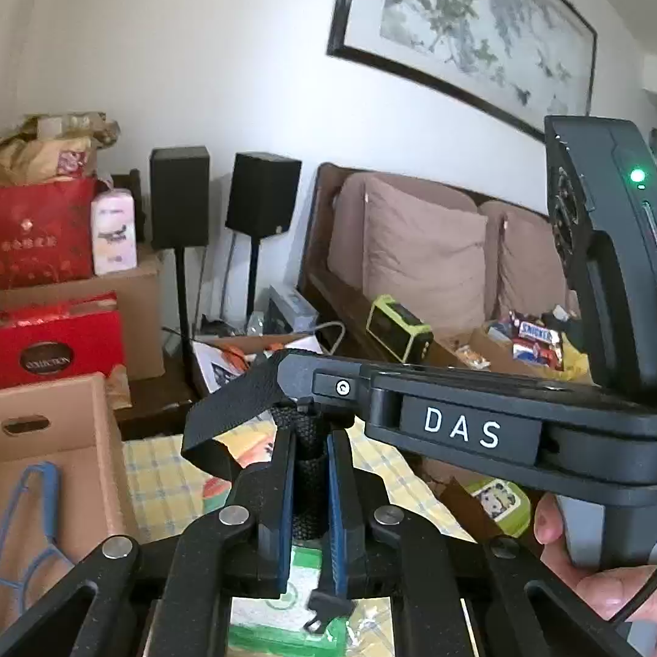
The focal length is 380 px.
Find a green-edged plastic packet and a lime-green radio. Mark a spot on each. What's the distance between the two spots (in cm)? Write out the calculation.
Green-edged plastic packet: at (288, 618), depth ≈ 28.0 cm
Lime-green radio: at (399, 327), depth ≈ 75.6 cm
Offset across the image ≈ 35.1 cm
Depth offset = 75.6 - 28.0 = 47.6 cm
Total distance = √(offset across the image² + depth offset²) = √(35.1² + 47.6²) = 59.1 cm
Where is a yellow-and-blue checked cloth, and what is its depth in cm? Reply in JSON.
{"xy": [164, 478], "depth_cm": 41.7}
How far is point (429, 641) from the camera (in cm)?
4.4
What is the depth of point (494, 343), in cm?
109.6
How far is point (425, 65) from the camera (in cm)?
106.8
